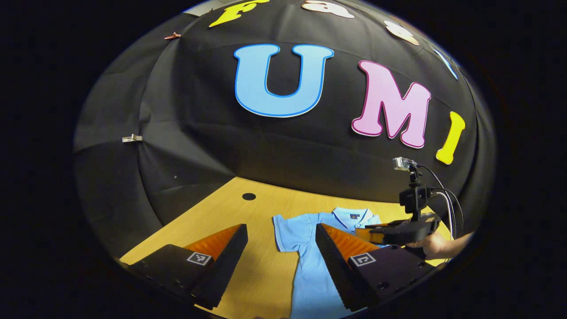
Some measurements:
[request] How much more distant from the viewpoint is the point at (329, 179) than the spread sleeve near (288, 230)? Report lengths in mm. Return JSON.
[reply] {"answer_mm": 147}
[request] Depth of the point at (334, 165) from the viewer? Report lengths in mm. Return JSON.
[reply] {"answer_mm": 480}
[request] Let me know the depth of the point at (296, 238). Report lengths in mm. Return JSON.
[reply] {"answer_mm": 341}
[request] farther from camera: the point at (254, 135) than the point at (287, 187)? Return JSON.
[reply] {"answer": false}
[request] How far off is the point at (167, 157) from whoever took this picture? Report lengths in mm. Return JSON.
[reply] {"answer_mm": 471}
